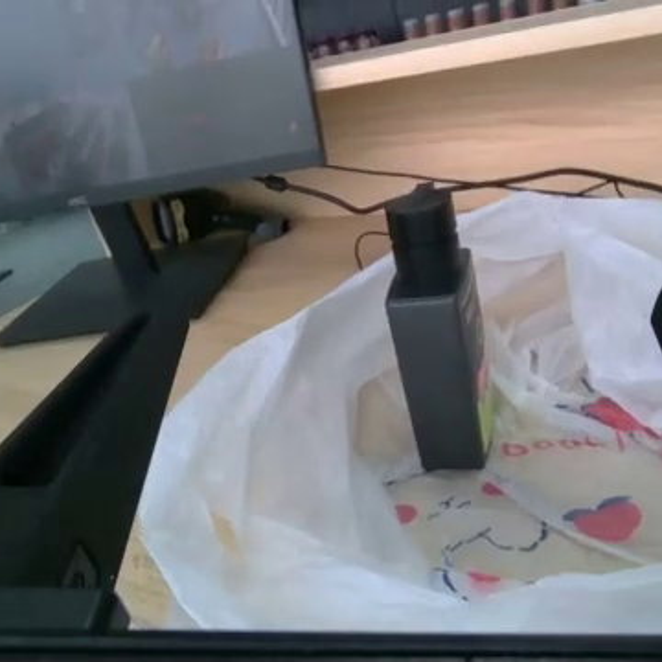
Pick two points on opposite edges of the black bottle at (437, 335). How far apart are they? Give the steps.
Real span ≈ 13.9 cm
Opposite edges: (414, 191), (458, 467)
Apparent span = √((458 - 414)² + (467 - 191)²) = 279 px
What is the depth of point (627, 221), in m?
0.341
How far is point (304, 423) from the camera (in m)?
0.307
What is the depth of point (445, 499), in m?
0.303
